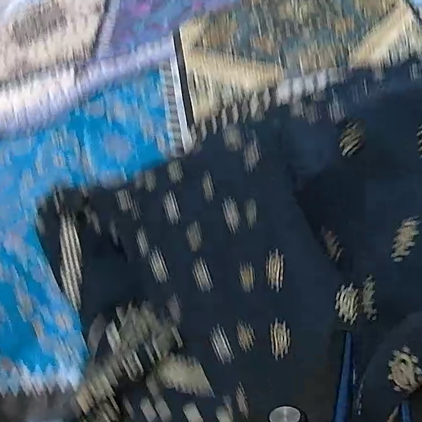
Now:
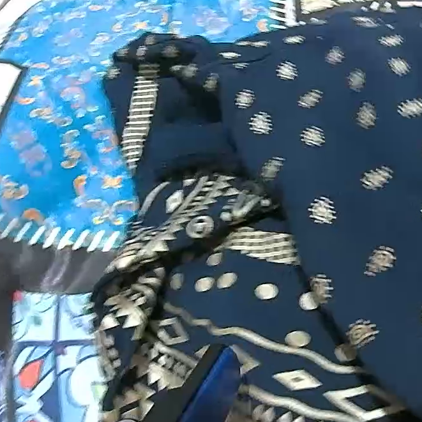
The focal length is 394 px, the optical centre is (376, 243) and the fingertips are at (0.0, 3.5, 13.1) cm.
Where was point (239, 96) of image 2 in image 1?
[138, 240]
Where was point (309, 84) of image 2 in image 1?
[191, 218]
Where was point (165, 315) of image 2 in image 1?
out of view
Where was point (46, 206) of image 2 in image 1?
[15, 352]
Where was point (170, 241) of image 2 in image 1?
[114, 381]
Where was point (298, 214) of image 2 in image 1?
[201, 348]
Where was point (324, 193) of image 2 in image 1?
[218, 321]
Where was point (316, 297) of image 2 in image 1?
[235, 413]
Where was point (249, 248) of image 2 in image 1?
[174, 376]
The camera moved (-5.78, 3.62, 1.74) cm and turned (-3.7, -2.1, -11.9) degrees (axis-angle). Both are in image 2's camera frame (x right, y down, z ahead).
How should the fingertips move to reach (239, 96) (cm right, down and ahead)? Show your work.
Match in image 1: (138, 240)
Lens distortion: too large to triangulate
Estimated depth ≈ 19.4 cm
Right of the camera ≈ -7.5 cm
Down from the camera ≈ -8.0 cm
From the fingertips = (right, down, depth) − fingertips = (-7.5, -8.0, 19.4) − (0.0, 3.5, 13.1) = (-7.5, -11.5, 6.3) cm
Between the fingers? no
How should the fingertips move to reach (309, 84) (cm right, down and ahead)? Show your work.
Match in image 1: (191, 218)
Lens distortion: too large to triangulate
Estimated depth ≈ 19.3 cm
Right of the camera ≈ -3.5 cm
Down from the camera ≈ -8.4 cm
From the fingertips = (right, down, depth) − fingertips = (-3.5, -8.4, 19.3) − (0.0, 3.5, 13.1) = (-3.5, -11.9, 6.2) cm
Between the fingers? no
